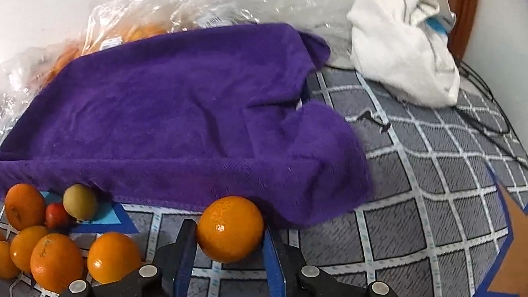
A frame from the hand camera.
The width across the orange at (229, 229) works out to 0.032 meters.
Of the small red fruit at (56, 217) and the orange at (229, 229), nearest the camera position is the orange.
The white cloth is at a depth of 0.151 meters.
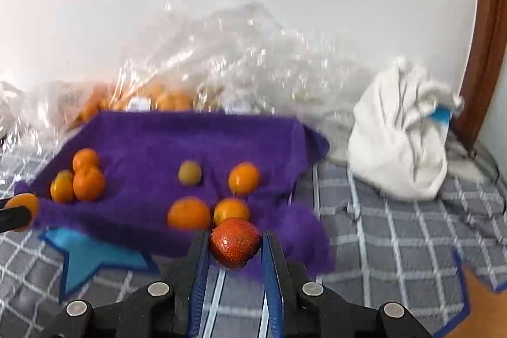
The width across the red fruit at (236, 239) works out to 0.022 meters.
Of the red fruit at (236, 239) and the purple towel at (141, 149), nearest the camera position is the red fruit.
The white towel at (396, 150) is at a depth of 0.248 meters.
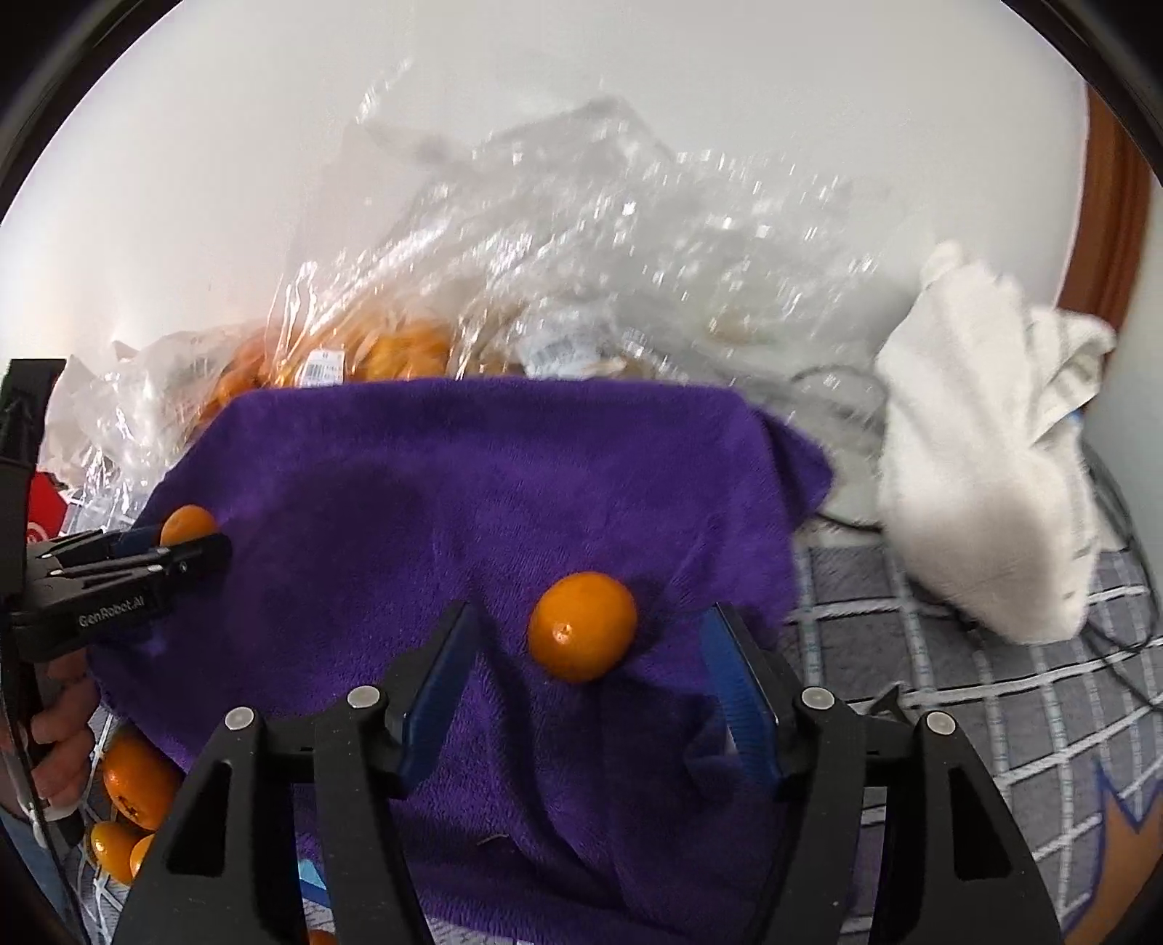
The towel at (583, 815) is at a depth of 0.106 meters.
